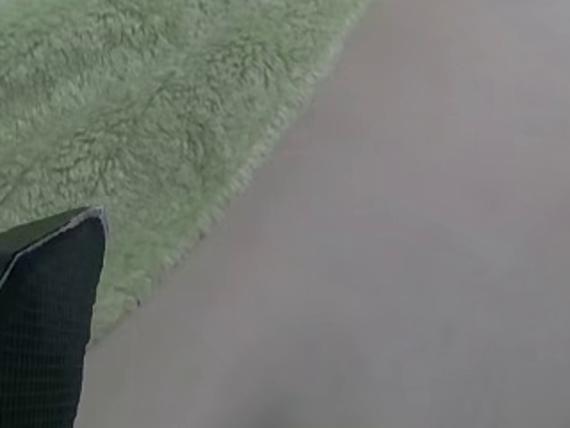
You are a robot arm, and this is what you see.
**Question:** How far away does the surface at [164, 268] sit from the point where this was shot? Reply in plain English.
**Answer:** Estimated at 15.6 cm.

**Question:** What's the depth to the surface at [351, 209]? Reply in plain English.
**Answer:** I'd estimate 16.9 cm.

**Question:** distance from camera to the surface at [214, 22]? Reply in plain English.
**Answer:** It's roughly 17.7 cm from the lens.

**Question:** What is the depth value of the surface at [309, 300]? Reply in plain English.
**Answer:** Approximately 15.8 cm.

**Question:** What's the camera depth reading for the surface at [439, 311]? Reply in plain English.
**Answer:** Roughly 15.9 cm.

